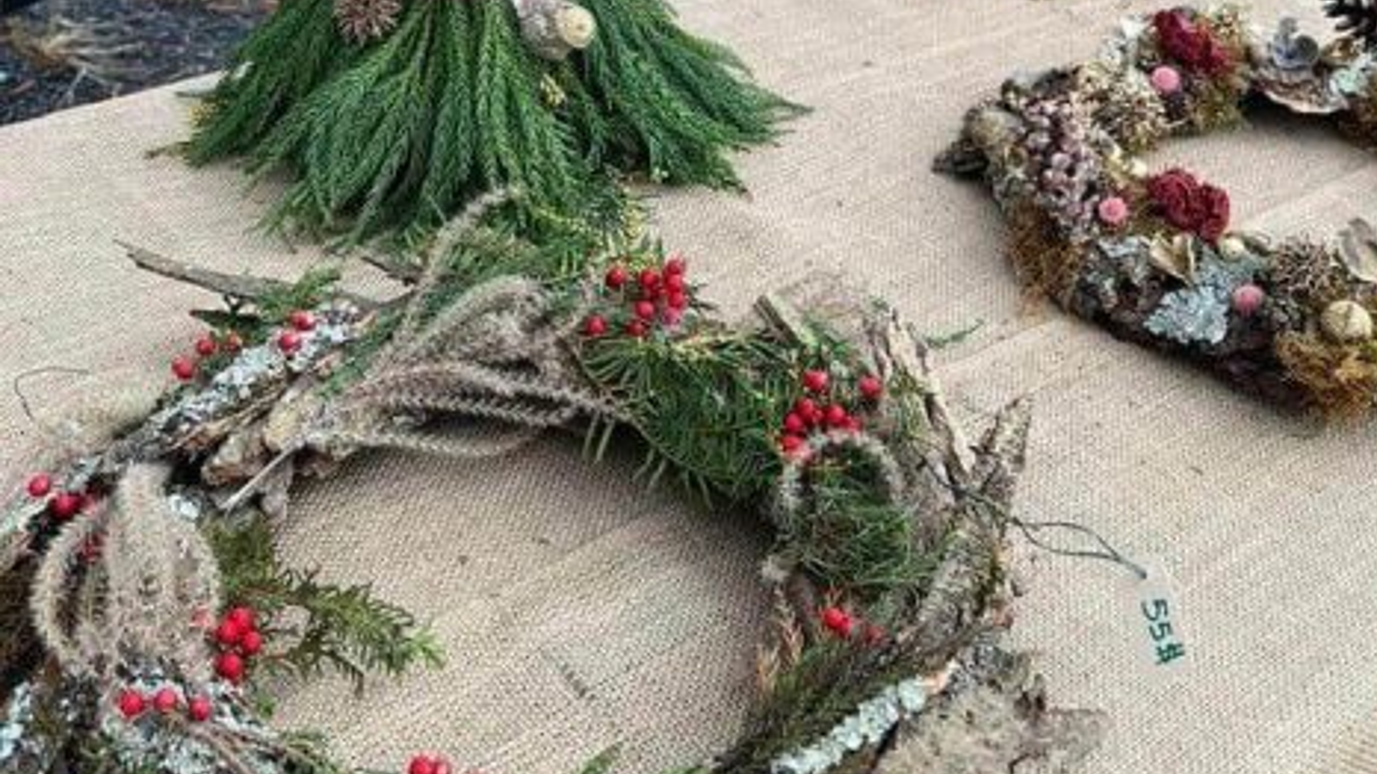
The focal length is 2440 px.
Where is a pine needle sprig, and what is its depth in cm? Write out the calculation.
Position in the image: (317, 612)
Endpoints: (208, 539), (435, 666)
Size in the image = √((435 − 208)² + (666 − 539)²) = 260 px
Physical size ≈ 10.8 cm
Distance from the camera = focal length × physical size / size in the image = 2440 × 10.8 / 260 = 101.4 cm
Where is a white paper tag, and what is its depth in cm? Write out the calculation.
Position in the image: (1159, 621)
Endpoints: (1150, 562), (1165, 669)
Size in the image = √((1165 − 1150)² + (669 − 562)²) = 108 px
Physical size ≈ 4.7 cm
Distance from the camera = focal length × physical size / size in the image = 2440 × 4.7 / 108 = 106.2 cm
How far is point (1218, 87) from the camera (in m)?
1.41
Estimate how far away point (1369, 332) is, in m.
1.16
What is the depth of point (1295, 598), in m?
1.09
